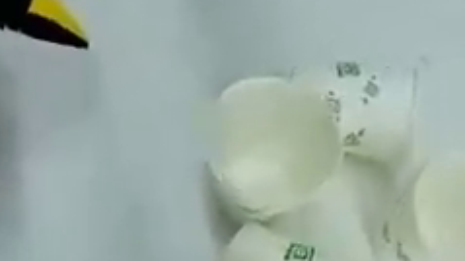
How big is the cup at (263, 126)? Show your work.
Real size ≈ 7.4 cm
Opposite edges: (243, 80), (297, 205)
Size in pixels = √((297 - 243)² + (205 - 80)²) = 136 px
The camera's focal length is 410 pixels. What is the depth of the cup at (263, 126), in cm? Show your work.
Distance = focal length · real size / size in pixels = 410 · 7.4 / 136 = 22.3 cm
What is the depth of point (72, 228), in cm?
26.8
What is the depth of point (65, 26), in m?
0.241
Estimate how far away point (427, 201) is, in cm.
18.7
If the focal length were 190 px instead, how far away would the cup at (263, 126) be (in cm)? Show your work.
Distance = focal length · real size / size in pixels = 190 · 7.4 / 136 = 10.3 cm
